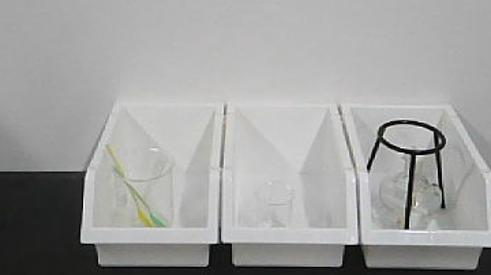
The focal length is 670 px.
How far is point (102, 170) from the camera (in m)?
0.80
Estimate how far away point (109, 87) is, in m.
0.93
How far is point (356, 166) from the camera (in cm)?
78.9
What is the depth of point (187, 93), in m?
0.94
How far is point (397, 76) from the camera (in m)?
0.92
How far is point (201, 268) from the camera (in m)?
0.79
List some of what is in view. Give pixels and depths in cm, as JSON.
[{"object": "large clear glass beaker", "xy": [139, 177], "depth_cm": 95.3}, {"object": "small clear glass beaker", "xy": [276, 183], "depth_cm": 96.1}]
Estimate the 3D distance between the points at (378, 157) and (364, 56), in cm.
14.8
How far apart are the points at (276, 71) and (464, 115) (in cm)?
27.4
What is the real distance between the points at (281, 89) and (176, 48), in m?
0.15
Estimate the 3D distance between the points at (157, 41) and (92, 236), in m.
0.28
